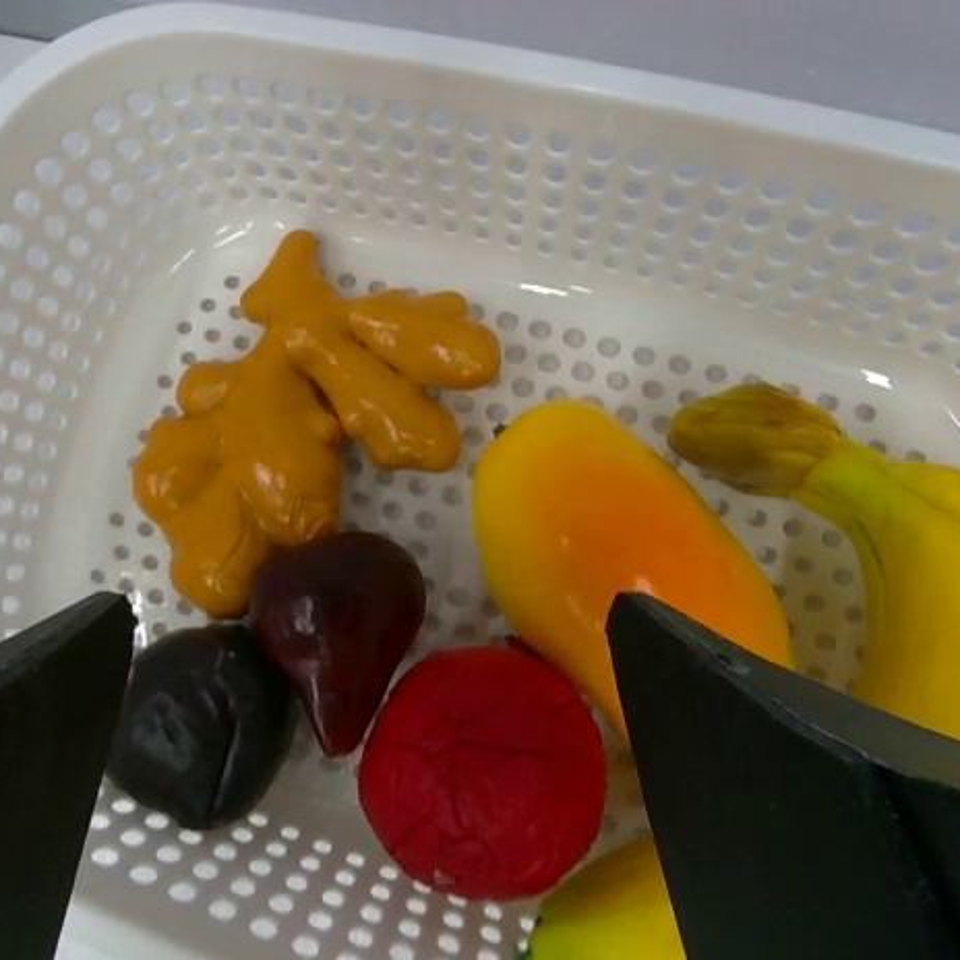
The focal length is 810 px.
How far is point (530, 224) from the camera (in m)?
0.256
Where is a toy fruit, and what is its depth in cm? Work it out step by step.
Pixel: (483, 768)
Edges: (483, 646), (483, 898)
Size in the image = 898 - 646 = 252 px
True size: about 6.3 cm
Distance from the camera = focal length * true size / size in the image = 810 * 6.3 / 252 = 20.2 cm
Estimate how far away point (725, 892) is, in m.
0.101
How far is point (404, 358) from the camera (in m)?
0.260
